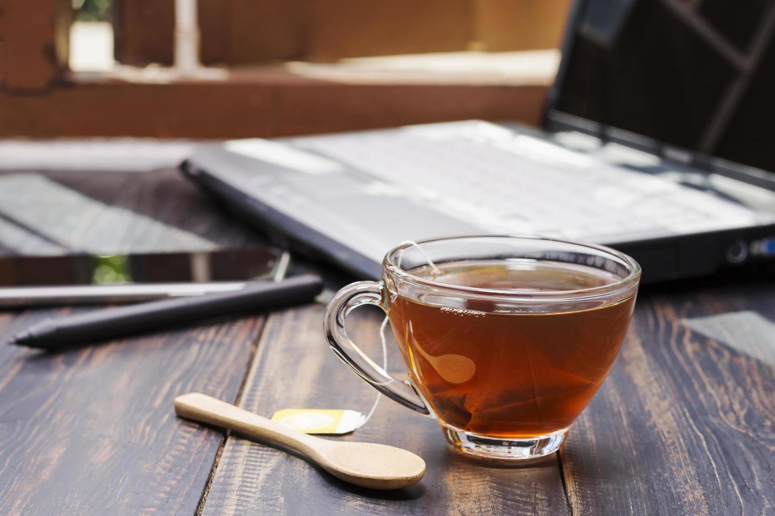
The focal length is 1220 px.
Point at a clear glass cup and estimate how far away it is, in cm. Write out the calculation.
Position in the image: (494, 336)
Edges: (329, 340), (625, 331)
Apparent span = √((625 − 329)² + (340 − 331)²) = 296 px
True span ≈ 10.0 cm
Depth = focal length × true span ÷ apparent span = 1220 × 10.0 ÷ 296 = 41.2 cm
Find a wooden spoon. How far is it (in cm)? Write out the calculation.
Position in the image: (315, 448)
Edges: (175, 402), (419, 478)
Apparent span = √((419 − 175)² + (478 − 402)²) = 256 px
True span ≈ 8.7 cm
Depth = focal length × true span ÷ apparent span = 1220 × 8.7 ÷ 256 = 41.5 cm
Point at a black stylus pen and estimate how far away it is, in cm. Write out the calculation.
Position in the image: (166, 314)
Edges: (8, 342), (321, 286)
Apparent span = √((321 − 8)² + (342 − 286)²) = 318 px
True span ≈ 13.8 cm
Depth = focal length × true span ÷ apparent span = 1220 × 13.8 ÷ 318 = 52.9 cm
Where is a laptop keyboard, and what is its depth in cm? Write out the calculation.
Position in the image: (526, 184)
Edges: (293, 141), (749, 224)
Apparent span = √((749 − 293)² + (224 − 141)²) = 463 px
True span ≈ 25.5 cm
Depth = focal length × true span ÷ apparent span = 1220 × 25.5 ÷ 463 = 67.2 cm
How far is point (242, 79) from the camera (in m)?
0.99
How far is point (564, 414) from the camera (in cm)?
41.6
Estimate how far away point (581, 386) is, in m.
0.41
